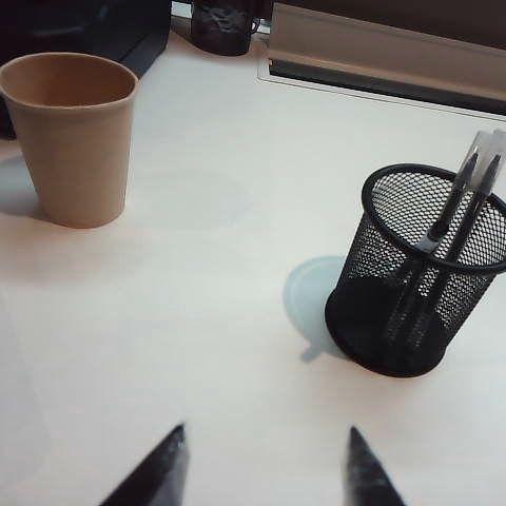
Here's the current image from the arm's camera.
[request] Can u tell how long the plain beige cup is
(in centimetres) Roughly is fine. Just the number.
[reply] 11
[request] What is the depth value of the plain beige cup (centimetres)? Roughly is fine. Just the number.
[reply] 27
